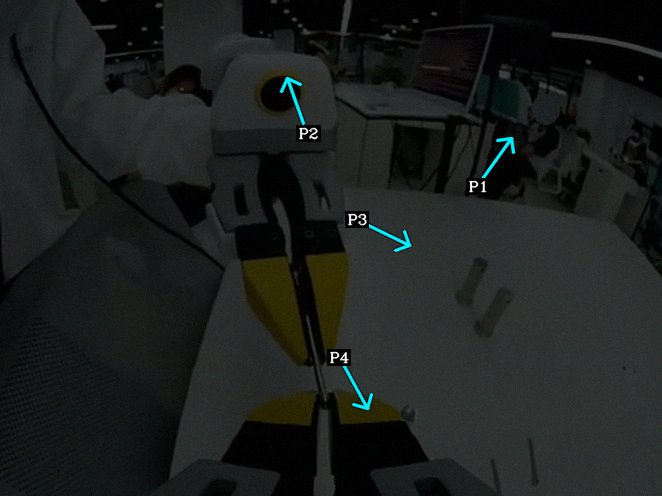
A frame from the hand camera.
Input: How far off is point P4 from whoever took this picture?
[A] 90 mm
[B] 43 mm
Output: [A] 90 mm
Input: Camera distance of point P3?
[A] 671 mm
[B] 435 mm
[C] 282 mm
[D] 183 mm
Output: [B] 435 mm
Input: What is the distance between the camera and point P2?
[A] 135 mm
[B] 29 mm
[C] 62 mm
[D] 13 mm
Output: [A] 135 mm
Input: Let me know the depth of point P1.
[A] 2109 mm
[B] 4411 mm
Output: [A] 2109 mm
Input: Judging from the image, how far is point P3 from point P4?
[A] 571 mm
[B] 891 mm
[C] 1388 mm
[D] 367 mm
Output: [D] 367 mm
